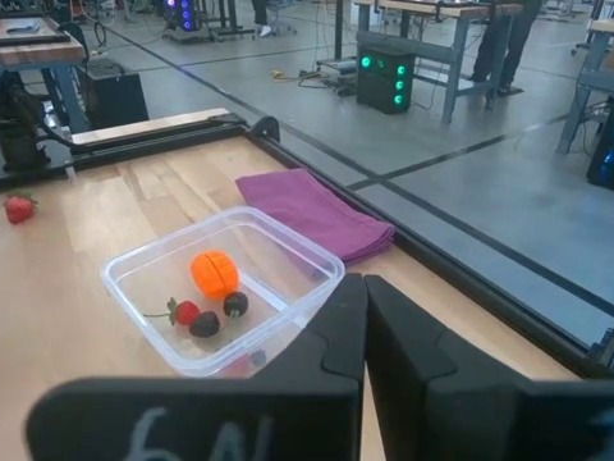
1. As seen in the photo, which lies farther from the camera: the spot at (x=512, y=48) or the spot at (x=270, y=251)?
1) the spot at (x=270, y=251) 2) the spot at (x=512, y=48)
2
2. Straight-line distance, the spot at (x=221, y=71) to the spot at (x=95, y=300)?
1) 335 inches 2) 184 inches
2
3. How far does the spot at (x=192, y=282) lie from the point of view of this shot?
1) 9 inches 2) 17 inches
2
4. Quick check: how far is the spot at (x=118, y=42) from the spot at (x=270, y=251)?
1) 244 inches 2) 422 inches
1
